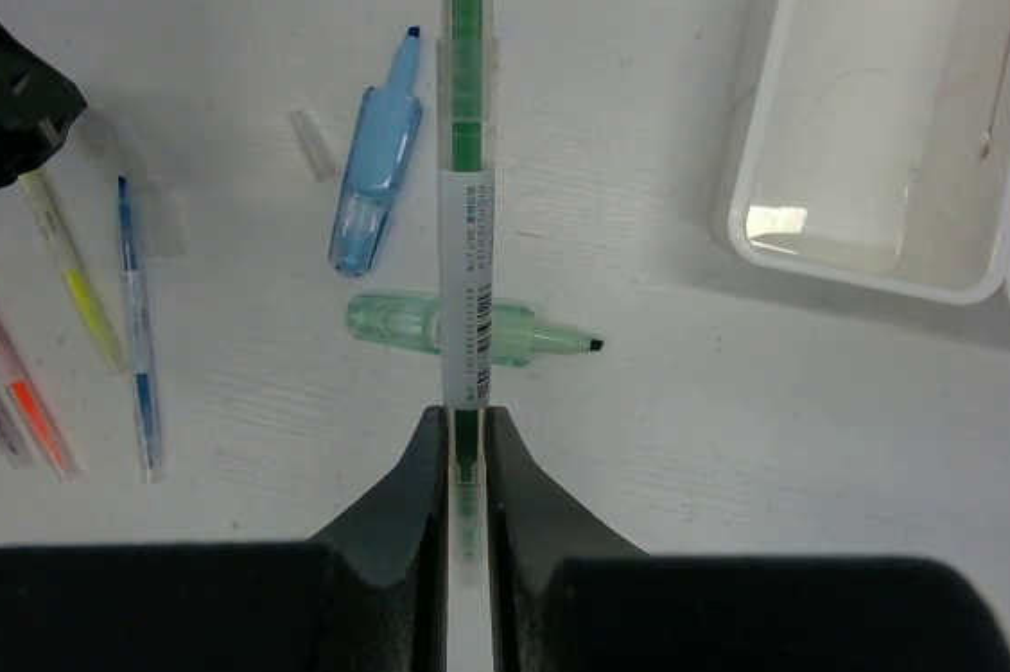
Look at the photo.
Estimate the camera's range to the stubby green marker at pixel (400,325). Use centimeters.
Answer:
31.5 cm.
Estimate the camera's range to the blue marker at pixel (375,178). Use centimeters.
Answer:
30.9 cm.
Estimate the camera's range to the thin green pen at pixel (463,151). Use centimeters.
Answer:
11.7 cm.
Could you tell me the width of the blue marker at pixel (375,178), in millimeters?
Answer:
25 mm.
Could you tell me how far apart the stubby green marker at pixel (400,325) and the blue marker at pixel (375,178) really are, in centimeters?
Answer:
6.5 cm.
